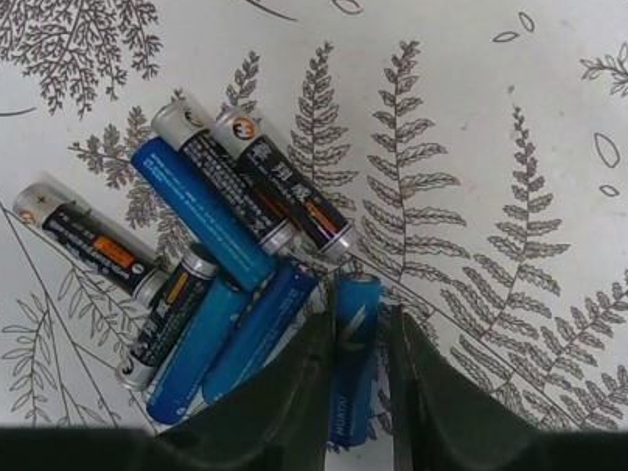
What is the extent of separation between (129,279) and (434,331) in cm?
7.7

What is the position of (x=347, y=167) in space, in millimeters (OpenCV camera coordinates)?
(8, -16, 147)

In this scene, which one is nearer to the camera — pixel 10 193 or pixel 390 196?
pixel 390 196

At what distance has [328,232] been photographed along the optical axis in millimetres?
141

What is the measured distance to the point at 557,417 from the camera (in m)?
0.147

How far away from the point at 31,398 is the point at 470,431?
145mm

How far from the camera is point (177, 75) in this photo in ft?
0.498

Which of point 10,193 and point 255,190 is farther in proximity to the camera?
point 10,193

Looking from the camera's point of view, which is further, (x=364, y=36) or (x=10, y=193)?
(x=10, y=193)

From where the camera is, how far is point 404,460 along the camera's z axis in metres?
0.114

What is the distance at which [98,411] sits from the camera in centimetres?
17.6

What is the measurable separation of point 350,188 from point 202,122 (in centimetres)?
3.9

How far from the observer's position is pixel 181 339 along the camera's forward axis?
6.19 inches

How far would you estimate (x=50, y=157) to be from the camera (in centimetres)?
16.4

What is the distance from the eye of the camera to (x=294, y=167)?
144mm

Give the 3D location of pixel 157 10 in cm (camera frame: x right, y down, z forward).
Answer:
(-3.7, -5.4, 15.0)

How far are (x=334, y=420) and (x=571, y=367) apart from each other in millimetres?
60

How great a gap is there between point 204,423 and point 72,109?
0.107 m

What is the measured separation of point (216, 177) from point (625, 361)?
0.107 meters

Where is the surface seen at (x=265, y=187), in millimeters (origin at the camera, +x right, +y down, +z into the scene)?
(-11, -11, 142)

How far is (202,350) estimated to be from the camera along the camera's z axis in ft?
0.507
